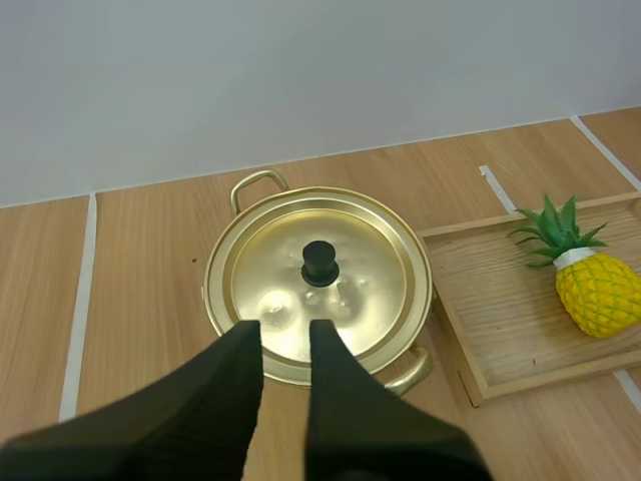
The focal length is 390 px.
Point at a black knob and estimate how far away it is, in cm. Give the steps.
Pixel: (321, 263)
Endpoints: (320, 241), (320, 287)
Size in the image = 287 - 241 = 46 px
Actual size ≈ 3.4 cm
Depth = focal length * actual size / size in the image = 390 * 3.4 / 46 = 28.8 cm
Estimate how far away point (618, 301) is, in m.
0.297
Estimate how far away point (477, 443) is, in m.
0.296
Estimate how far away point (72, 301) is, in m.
0.365
